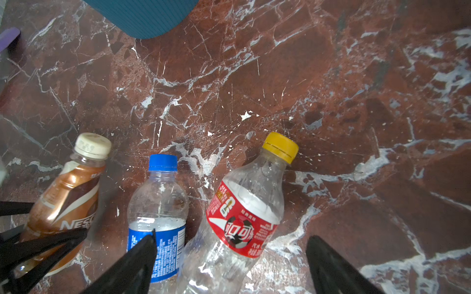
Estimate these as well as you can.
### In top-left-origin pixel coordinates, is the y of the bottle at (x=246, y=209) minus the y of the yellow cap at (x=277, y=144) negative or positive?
Positive.

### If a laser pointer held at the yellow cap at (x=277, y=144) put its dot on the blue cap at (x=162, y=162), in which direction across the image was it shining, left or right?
Left.

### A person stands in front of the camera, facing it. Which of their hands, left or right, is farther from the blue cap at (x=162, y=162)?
Left.

